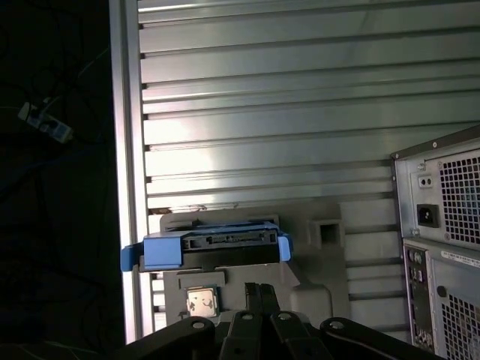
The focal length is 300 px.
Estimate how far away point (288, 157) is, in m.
0.36
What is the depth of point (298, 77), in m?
0.37
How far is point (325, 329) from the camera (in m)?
0.10
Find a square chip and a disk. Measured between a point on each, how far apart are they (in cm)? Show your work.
Square chip: pixel (202, 301), depth ≈ 33.9 cm
Disk: pixel (210, 251), depth ≈ 20.8 cm
Offset in the image plane ≈ 9.1 cm
Depth offset = 33.9 - 20.8 = 13.1 cm
Distance = √(offset in the image plane² + depth offset²) = √(9.1² + 13.1²) = 16.0 cm
